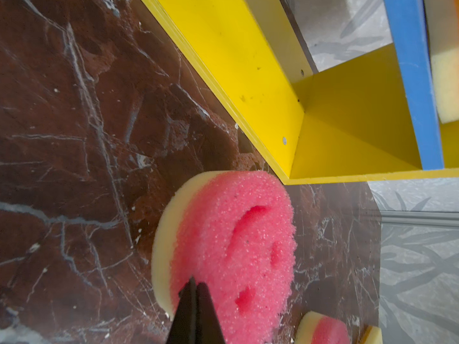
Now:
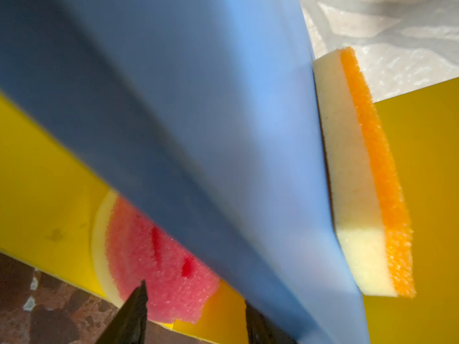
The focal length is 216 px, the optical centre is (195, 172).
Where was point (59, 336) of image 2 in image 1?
[247, 147]
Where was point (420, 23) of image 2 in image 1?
out of view
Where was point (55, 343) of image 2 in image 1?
[246, 149]
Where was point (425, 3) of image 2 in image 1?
out of view
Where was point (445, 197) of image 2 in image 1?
out of view
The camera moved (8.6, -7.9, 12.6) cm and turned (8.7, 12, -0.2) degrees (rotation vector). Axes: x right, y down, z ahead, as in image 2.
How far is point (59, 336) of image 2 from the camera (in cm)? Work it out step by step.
Match in image 1: (247, 147)
Lens distortion: small, but non-square pixels can throw off triangulation
Estimated depth ≈ 12.7 cm
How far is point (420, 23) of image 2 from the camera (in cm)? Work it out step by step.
Match in image 1: out of view, so can't triangulate
Estimated depth ≈ 22.1 cm
